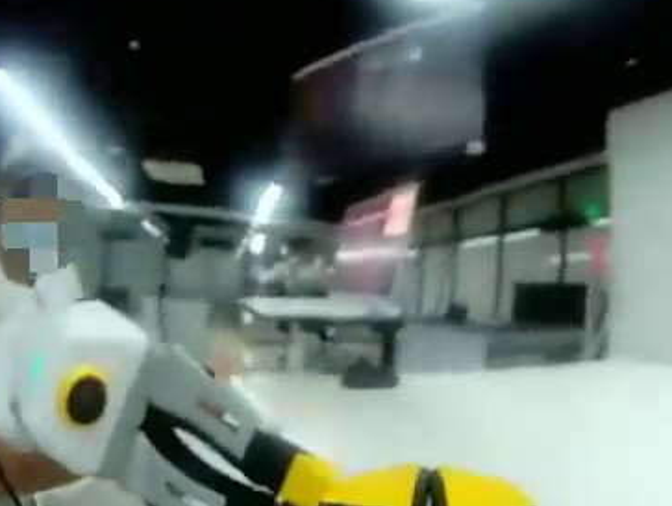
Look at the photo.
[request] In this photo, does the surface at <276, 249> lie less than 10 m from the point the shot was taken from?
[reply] yes
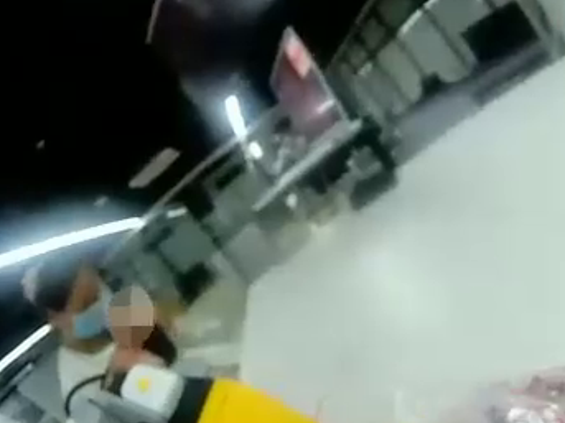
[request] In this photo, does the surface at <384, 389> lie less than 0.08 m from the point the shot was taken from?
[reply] no
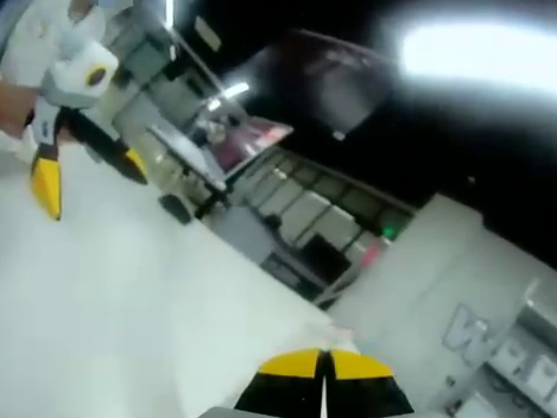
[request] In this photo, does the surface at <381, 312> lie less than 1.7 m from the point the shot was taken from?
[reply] no
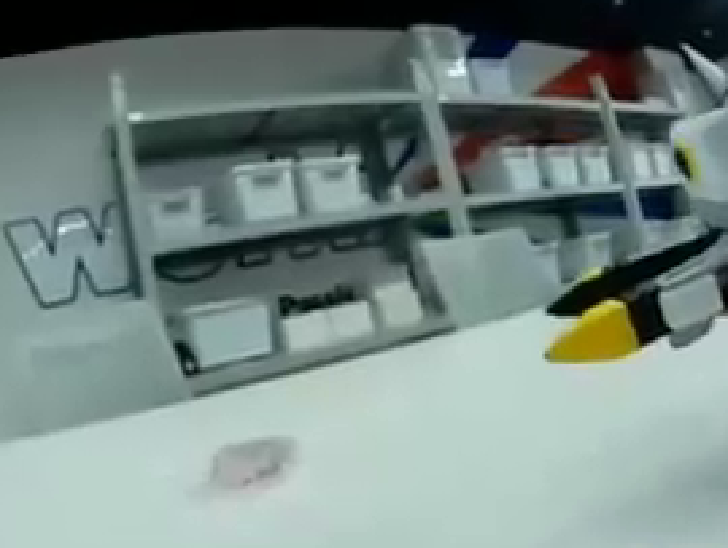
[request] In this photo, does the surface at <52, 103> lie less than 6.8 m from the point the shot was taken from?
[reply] yes
